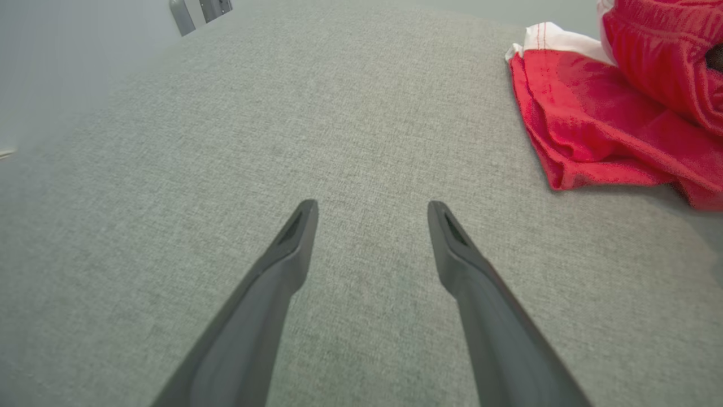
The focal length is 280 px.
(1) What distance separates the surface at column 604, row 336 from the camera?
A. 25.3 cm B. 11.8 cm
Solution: B.
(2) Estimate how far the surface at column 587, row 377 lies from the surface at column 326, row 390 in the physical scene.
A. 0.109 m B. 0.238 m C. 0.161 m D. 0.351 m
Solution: A.
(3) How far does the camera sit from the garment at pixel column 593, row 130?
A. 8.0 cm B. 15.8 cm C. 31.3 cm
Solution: B.
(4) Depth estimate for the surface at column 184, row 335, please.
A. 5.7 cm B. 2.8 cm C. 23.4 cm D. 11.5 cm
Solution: D.
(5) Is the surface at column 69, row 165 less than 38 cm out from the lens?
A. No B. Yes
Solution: B.
